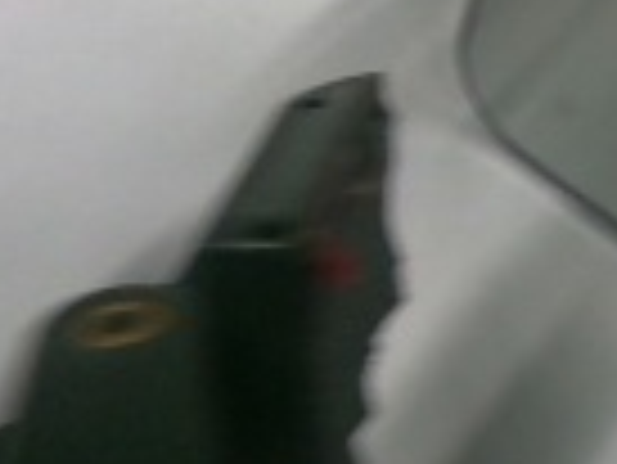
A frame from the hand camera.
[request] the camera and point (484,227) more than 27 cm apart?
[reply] nope
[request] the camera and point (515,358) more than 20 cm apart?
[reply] nope
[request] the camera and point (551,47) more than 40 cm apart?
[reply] nope
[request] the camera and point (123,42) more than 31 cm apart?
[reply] nope
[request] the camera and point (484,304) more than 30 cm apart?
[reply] nope
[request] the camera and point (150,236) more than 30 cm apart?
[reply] nope
